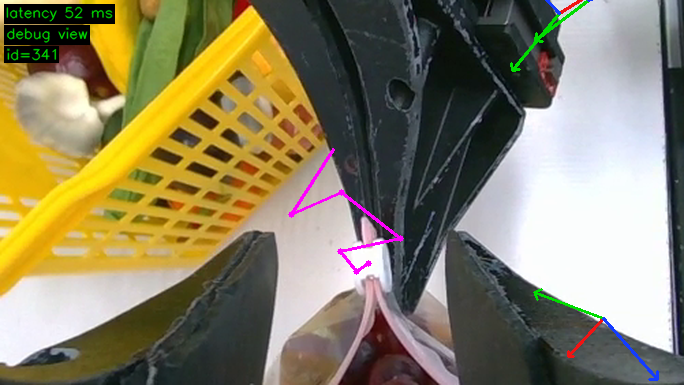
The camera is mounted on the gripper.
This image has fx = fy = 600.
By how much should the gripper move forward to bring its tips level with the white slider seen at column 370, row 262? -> That'd be 0.6 inches.
